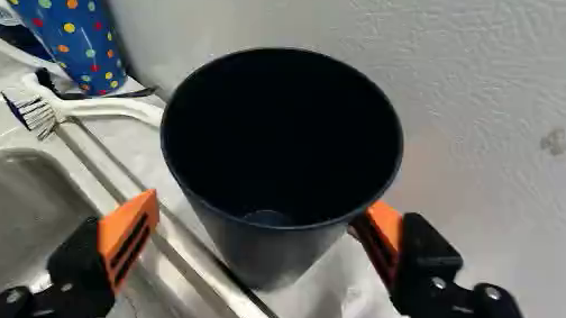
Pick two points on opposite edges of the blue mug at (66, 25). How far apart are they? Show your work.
True size: about 12.5 cm
Opposite edges: (1, 51), (104, 11)
Size in pixels = sqrt((104 - 1)^2 + (51 - 11)^2) = 110 px
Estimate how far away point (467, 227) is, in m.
0.152
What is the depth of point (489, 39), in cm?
9.8
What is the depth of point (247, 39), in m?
0.187
